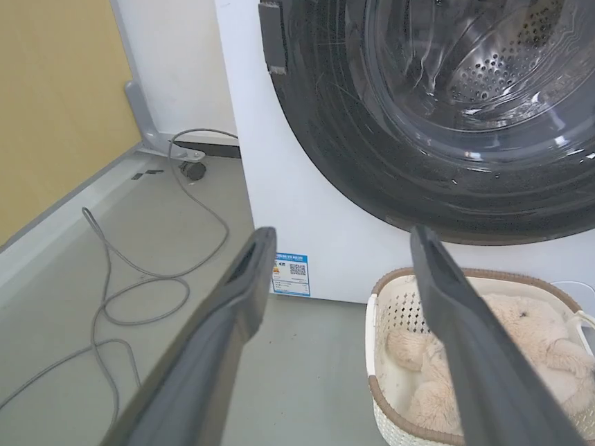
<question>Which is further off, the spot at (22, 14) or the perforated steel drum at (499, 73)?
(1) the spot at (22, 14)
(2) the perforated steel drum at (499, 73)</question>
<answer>1</answer>
